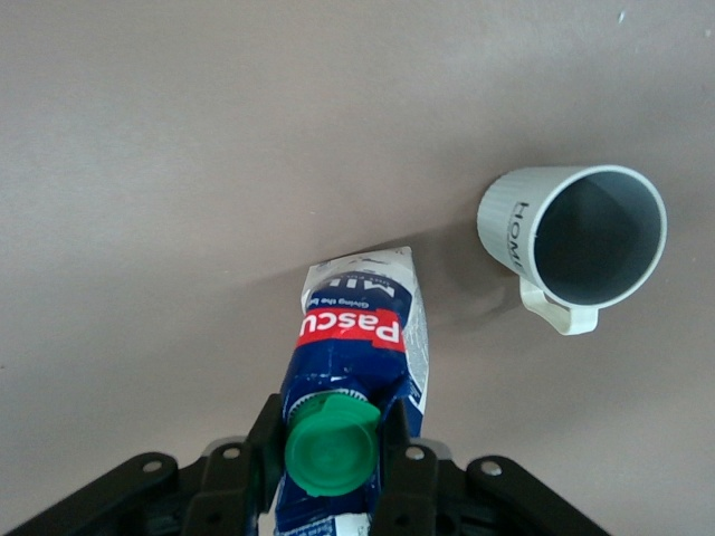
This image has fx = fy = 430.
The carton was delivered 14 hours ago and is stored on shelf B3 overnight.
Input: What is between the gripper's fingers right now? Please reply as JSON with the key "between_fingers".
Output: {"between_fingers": "blue and white carton with a green cap"}
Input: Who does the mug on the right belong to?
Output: I can't tell from the photo who owns the mug.
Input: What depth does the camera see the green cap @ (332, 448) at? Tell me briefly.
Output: The green cap @ (332, 448) sits about 0.134 meters away.
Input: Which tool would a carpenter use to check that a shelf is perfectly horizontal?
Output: A spirit level
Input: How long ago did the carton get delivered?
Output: 14 hours ago
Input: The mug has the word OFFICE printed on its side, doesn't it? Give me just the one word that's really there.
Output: HOME
